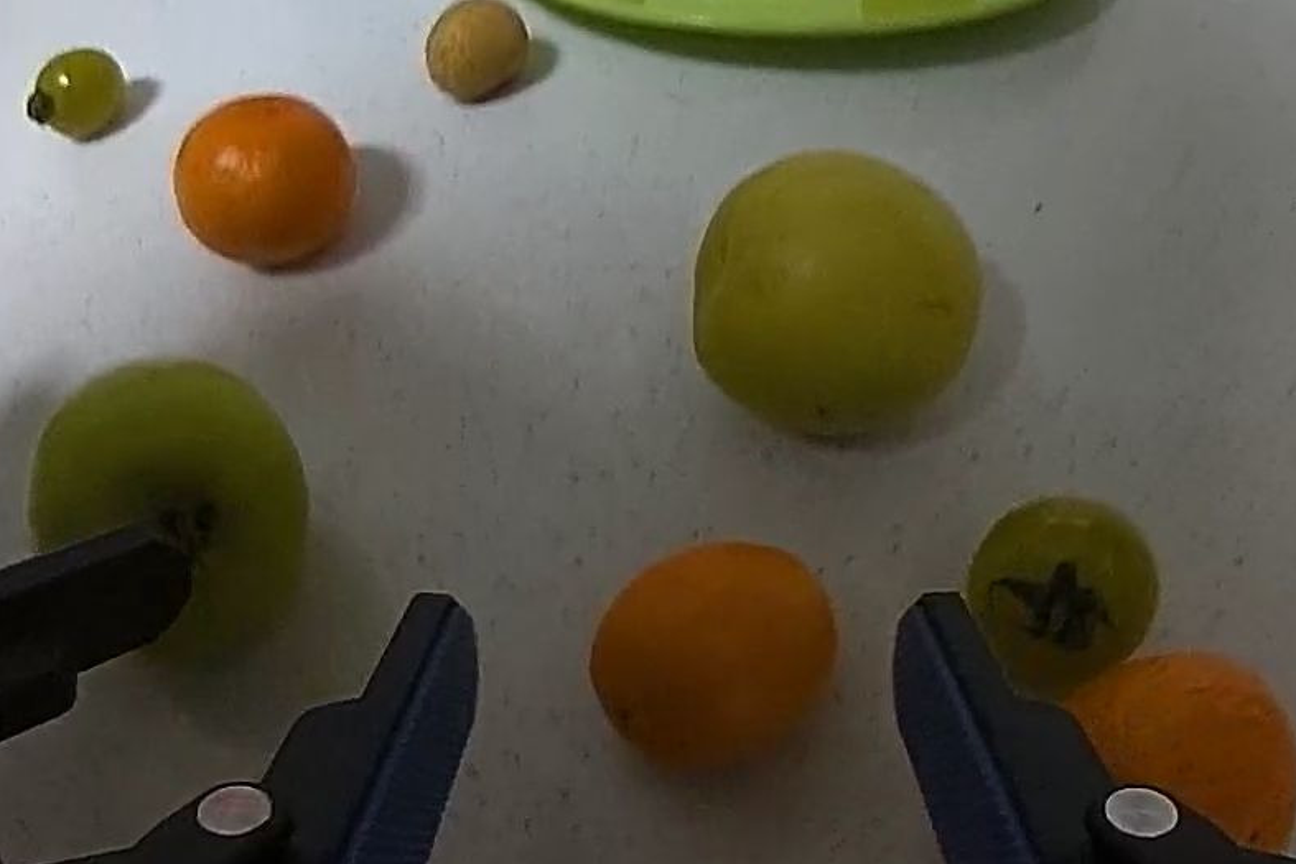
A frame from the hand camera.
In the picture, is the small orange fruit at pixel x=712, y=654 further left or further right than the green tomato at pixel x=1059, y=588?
Left
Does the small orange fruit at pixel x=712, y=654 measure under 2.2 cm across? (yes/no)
No
